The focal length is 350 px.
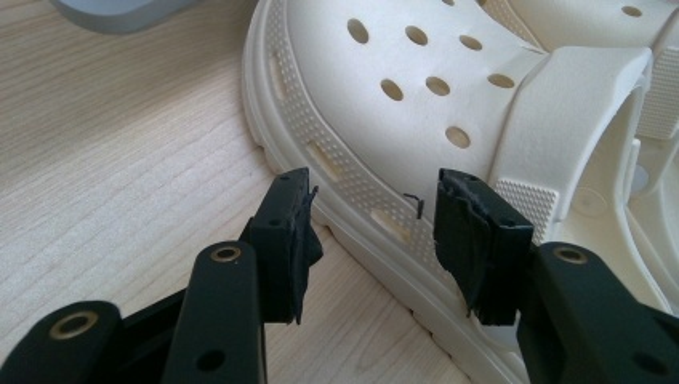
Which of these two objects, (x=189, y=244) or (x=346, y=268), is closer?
(x=189, y=244)

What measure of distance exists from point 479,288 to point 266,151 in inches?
4.21

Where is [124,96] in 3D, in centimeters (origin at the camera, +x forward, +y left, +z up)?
(14.9, 9.3, 4.1)

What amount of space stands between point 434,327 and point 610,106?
0.367 ft

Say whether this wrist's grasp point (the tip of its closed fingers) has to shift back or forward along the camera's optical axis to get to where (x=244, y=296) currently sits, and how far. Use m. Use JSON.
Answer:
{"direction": "back", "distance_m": 0.051}

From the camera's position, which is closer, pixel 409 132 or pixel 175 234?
pixel 409 132

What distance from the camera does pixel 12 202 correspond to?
0.128 meters

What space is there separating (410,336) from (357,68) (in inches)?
5.01

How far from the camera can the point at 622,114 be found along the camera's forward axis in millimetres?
126

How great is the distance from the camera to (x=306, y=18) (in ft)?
0.407

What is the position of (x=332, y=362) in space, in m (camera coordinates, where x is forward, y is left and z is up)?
(0.154, 0.003, -0.076)

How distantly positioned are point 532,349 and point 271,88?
12.2cm

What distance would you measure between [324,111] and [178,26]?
3.71 inches

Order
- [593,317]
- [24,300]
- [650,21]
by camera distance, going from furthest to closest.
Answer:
[650,21] > [24,300] > [593,317]

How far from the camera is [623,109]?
12.4cm

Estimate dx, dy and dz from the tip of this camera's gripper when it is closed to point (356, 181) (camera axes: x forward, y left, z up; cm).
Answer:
(2.1, 0.4, 0.6)

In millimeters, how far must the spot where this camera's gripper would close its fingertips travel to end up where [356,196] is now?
25

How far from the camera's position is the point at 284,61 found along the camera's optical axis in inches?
5.13

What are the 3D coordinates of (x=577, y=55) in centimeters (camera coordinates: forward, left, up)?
(10.9, -7.5, 4.3)

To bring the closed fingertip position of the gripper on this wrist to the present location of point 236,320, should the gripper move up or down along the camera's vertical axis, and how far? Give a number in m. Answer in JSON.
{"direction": "down", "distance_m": 0.019}

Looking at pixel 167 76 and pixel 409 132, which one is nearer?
pixel 409 132

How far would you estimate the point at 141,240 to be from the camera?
139mm

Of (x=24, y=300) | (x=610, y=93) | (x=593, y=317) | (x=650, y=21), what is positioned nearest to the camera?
(x=593, y=317)

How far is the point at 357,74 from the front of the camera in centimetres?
12.1

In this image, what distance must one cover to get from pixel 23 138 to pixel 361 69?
0.434 ft

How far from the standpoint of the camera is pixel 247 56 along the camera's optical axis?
15.2cm

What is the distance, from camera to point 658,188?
15.6cm
